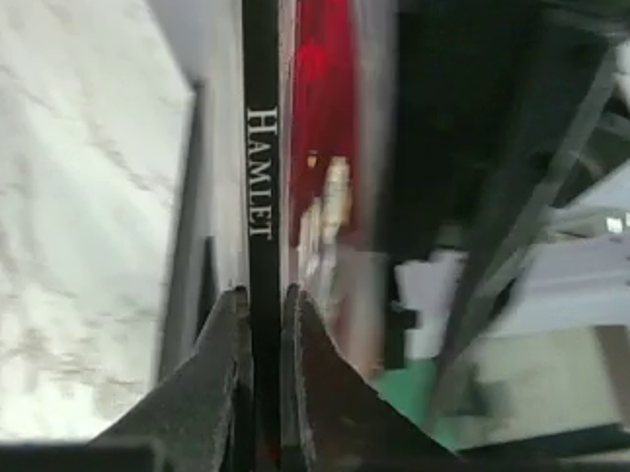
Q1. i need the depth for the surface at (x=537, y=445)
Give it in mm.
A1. ~4121mm.

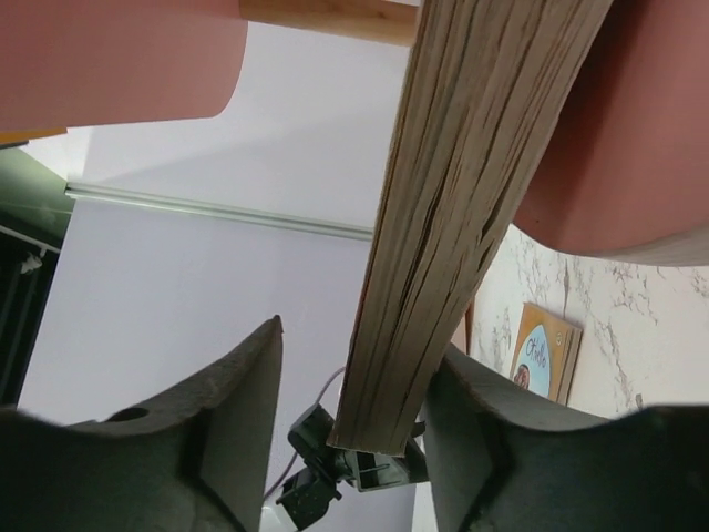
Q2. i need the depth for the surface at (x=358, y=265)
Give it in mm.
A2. ~1095mm.

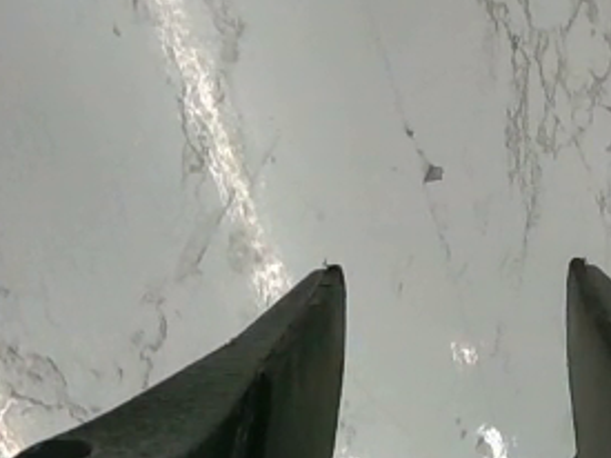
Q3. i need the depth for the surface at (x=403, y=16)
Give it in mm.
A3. ~298mm.

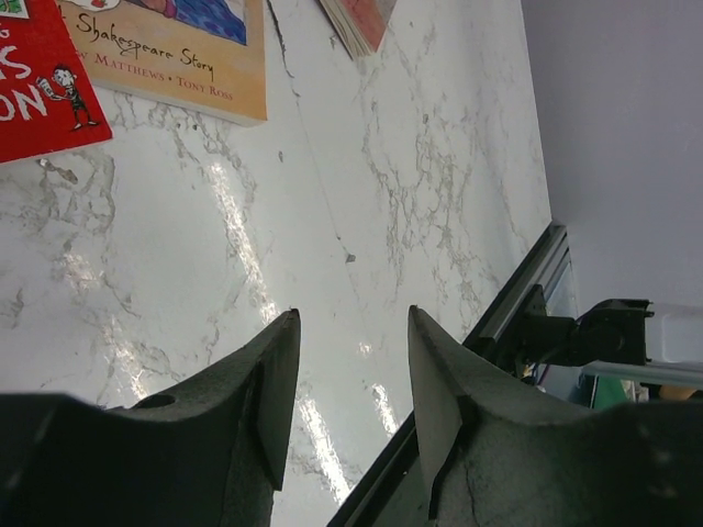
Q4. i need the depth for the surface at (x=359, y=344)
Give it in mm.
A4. ~320mm.

